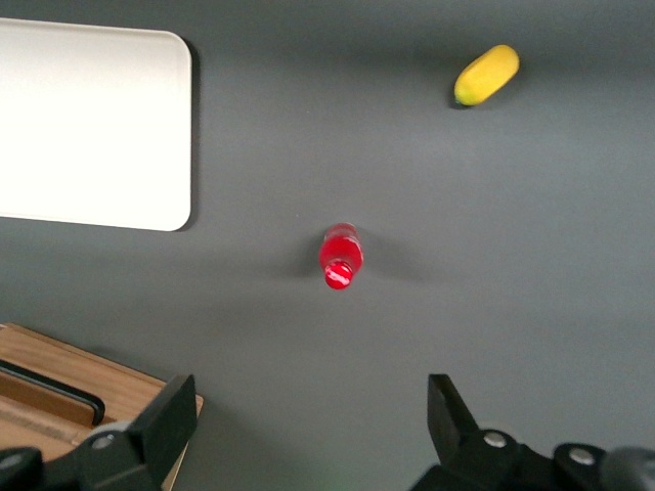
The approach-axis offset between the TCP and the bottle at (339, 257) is 26.8 centimetres.
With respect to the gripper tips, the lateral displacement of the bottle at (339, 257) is 1.6 centimetres to the right.
